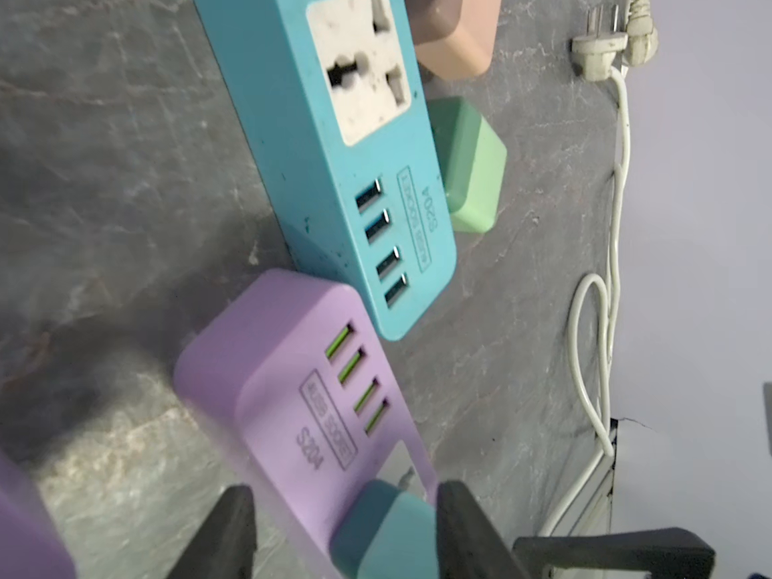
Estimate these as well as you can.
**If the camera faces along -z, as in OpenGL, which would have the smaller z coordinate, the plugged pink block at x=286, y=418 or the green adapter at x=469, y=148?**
the green adapter

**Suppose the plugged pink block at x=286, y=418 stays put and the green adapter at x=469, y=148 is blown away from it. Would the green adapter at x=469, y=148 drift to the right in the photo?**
yes

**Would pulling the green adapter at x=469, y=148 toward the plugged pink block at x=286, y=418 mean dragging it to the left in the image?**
yes

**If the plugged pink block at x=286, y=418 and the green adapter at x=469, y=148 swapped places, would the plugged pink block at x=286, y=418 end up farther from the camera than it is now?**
yes

